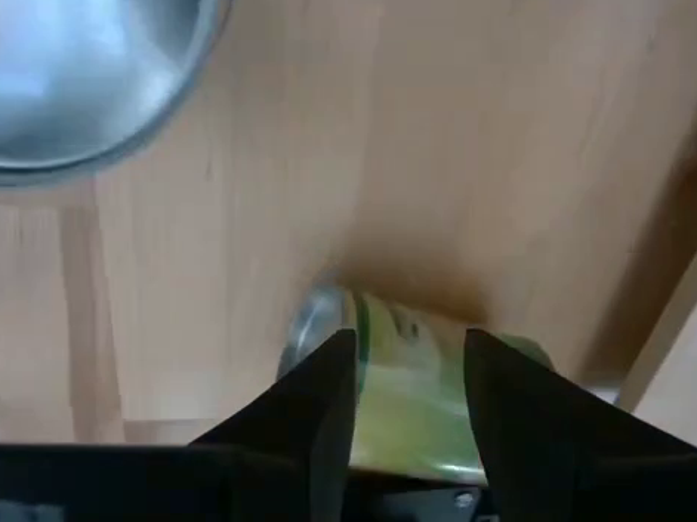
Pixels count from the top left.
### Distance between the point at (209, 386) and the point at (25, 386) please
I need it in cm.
about 7.5 cm

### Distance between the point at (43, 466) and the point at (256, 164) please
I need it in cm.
about 15.2 cm

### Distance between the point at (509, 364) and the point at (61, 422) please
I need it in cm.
about 21.3 cm

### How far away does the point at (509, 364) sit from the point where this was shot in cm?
about 8.4 cm

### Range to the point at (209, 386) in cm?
about 22.3 cm

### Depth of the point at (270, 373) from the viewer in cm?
about 22.5 cm

